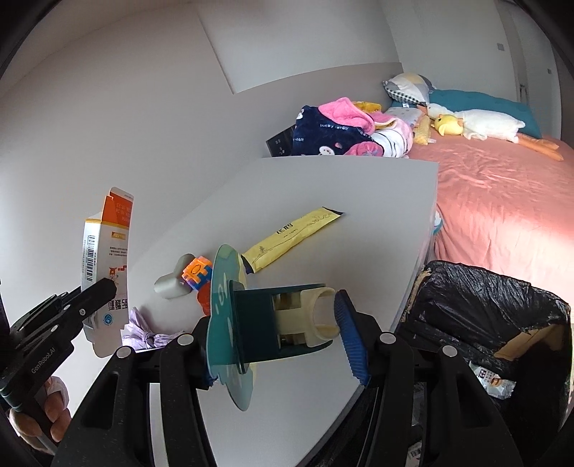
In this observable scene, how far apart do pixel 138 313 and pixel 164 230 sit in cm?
25.0

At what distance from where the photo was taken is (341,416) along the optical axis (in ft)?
0.440

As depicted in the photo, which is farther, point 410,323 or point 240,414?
point 410,323

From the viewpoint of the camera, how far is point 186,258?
1.010 feet

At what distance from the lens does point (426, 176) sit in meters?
0.312

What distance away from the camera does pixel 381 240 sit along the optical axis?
0.830 feet

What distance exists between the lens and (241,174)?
58.1cm

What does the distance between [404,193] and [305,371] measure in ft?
0.926

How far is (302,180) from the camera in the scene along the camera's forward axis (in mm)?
433

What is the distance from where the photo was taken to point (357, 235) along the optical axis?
0.272m

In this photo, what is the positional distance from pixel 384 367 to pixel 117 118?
1.844 feet

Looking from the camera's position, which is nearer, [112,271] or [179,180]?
[112,271]

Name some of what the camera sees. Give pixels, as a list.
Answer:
- bin [502, 323]

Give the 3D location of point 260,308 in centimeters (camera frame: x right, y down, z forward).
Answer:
(-1.3, 3.1, 10.1)

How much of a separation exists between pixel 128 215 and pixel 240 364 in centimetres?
15.7

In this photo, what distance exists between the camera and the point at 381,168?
0.374 m

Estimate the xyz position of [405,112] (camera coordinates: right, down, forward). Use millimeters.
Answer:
(817, -886, 1167)

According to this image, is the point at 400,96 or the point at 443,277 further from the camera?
the point at 400,96
